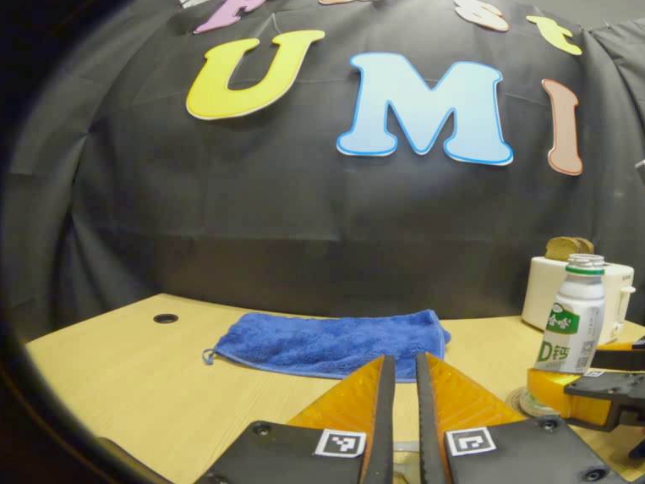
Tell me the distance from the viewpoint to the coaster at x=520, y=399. 21.7 centimeters.
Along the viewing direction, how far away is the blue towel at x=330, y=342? 40.9 centimeters.
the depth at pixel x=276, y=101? 57.8 centimeters.
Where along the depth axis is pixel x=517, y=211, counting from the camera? 50.3 centimeters.
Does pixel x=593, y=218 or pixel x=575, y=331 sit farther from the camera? Pixel x=593, y=218.
